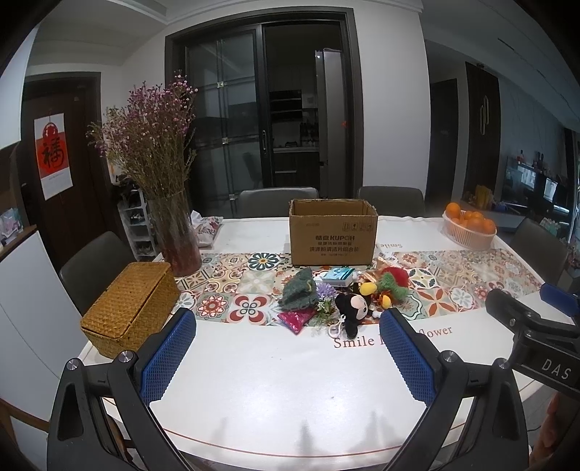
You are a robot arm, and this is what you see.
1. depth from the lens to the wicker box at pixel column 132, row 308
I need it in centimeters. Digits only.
36.3
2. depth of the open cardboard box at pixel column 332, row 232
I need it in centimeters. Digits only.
56.6
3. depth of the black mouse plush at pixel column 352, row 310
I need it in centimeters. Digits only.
40.5
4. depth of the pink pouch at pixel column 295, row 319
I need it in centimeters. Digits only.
43.6
